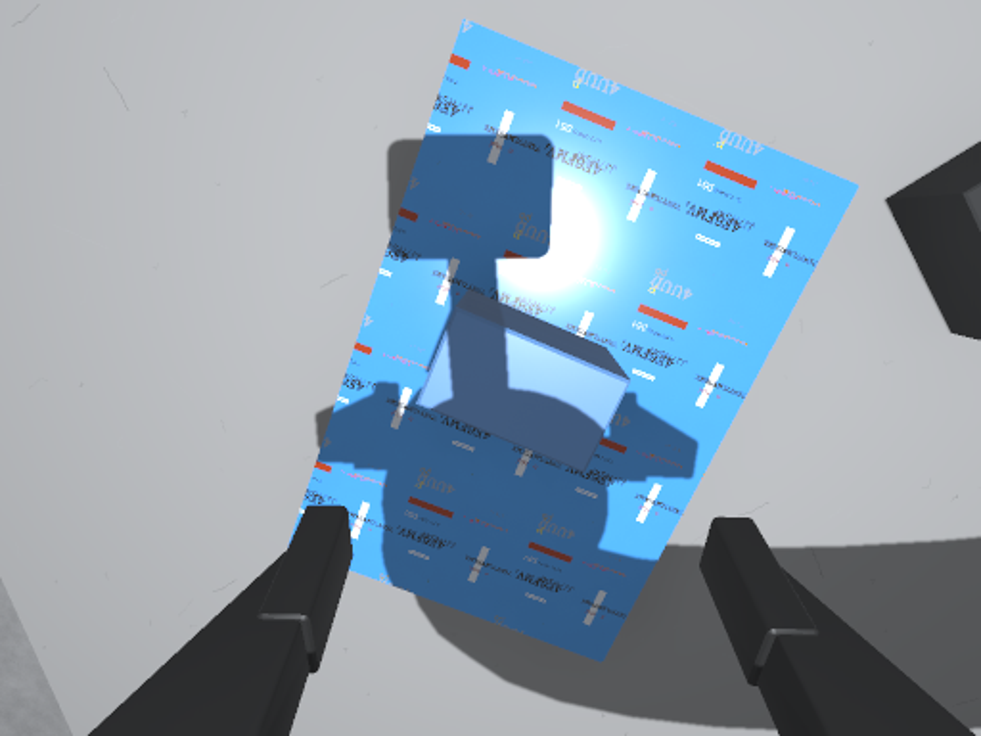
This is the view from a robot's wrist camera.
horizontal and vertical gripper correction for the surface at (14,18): 20 centimetres to the left and 11 centimetres up
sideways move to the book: 3 centimetres to the right
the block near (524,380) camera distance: 18 centimetres
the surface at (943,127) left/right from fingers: 17 centimetres to the right
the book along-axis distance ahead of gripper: 12 centimetres
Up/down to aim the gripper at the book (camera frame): up
